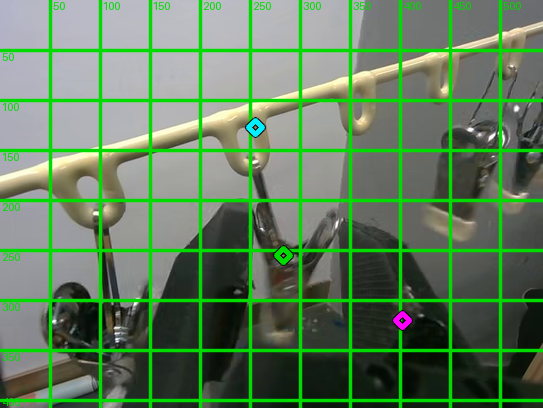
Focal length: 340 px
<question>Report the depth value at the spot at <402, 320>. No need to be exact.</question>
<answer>0.06 m</answer>
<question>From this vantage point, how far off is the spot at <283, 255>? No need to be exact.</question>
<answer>0.10 m</answer>
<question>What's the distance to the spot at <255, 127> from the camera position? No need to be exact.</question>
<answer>0.12 m</answer>
